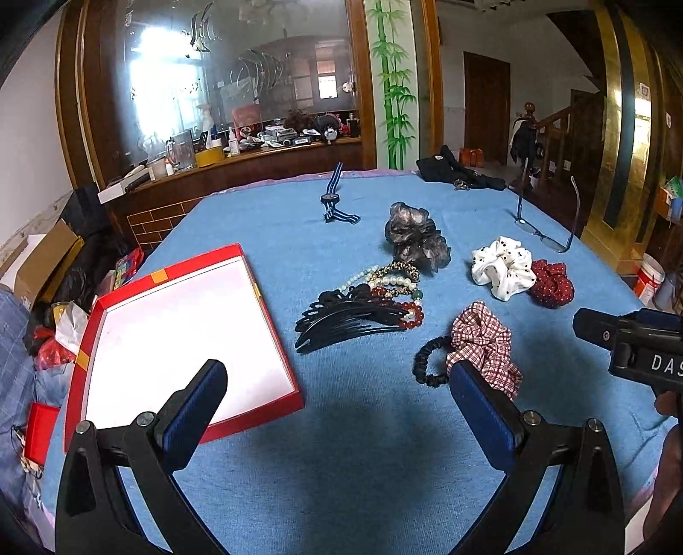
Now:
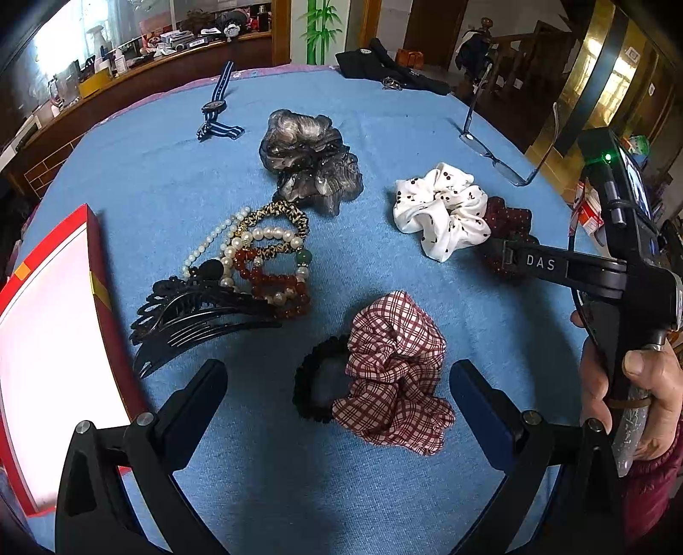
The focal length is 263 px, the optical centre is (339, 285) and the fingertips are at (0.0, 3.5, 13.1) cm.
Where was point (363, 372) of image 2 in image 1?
[463, 342]
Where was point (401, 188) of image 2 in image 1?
[475, 255]
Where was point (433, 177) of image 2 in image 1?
[494, 246]
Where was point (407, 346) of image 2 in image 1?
[488, 330]
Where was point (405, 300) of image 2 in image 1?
[484, 305]
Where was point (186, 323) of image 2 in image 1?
[342, 323]
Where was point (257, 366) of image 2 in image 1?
[388, 353]
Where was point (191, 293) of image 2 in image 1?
[348, 304]
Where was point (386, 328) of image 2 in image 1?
[475, 319]
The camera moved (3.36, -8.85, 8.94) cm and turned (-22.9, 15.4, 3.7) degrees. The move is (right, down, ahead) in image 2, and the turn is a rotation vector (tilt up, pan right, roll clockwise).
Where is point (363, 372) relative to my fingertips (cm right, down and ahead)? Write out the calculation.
Match in image 1: (463, 342)
Lens distortion: large, but it has little effect on this depth
Corrected for the turn = (463, 342) rotated by (22.9, -15.4, -3.7) degrees = (384, 229)
Parallax in y = 229 - 372 = -143 px
Pixels from centre = 229 - 285 = -56 px
Depth = (focal length * move down - pixels from centre * move ahead) / parallax = (263 * (-8.85) - (-56) * 8.94) / (-143) = (-2327.55 - (-500.64)) / (-143) = -1826.91 / (-143) = 12.8 cm
Right of the camera ~ 1.2 cm
Down from the camera ~ 4.4 cm
Offset = (right, down, depth) - fingertips = (1.2, 4.4, 12.8) - (0.0, 3.5, 13.1) = (1.2, 0.9, -0.3) cm
If I closed now, would that point be between the fingertips? yes
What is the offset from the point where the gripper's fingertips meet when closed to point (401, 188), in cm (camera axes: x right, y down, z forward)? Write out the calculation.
Match in image 1: (475, 255)
Lens distortion: large, but it has little effect on this depth
Corrected for the turn = (475, 255) rotated by (22.9, -15.4, -3.7) degrees = (400, 138)
Parallax in y = 138 - 188 = -50 px
Pixels from centre = 138 - 285 = -147 px
Depth = (focal length * move down - pixels from centre * move ahead) / parallax = (263 * (-8.85) - (-147) * 8.94) / (-50) = (-2327.55 - (-1314.18)) / (-50) = -1013.37 / (-50) = 20.3 cm
Right of the camera ~ 5.1 cm
Down from the camera ~ -8.1 cm
Offset = (right, down, depth) - fingertips = (5.1, -8.1, 20.3) - (0.0, 3.5, 13.1) = (5.1, -11.6, 7.2) cm
If I closed now, would that point be between the fingertips? no
